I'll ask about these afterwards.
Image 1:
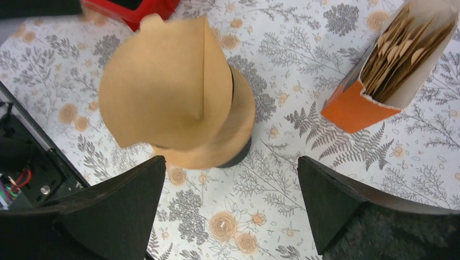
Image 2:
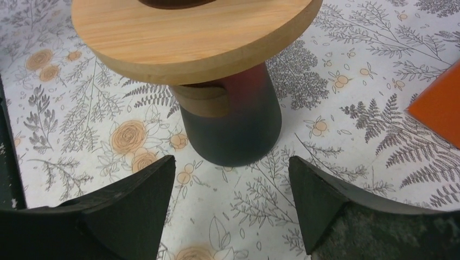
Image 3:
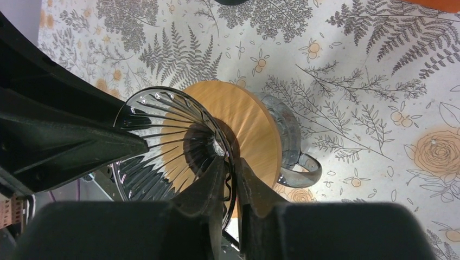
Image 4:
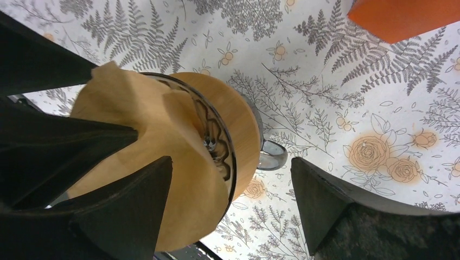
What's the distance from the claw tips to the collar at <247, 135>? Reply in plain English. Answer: The distance from the fingertips to the collar at <247, 135> is 3.7 cm.
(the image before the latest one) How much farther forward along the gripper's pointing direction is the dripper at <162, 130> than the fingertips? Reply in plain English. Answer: The axial distance from the jaws to the dripper at <162, 130> is 3.8 cm.
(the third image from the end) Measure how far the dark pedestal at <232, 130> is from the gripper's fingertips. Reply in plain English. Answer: The straight-line distance between the gripper tips and the dark pedestal at <232, 130> is 3.1 cm.
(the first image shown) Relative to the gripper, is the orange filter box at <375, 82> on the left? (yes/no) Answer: No
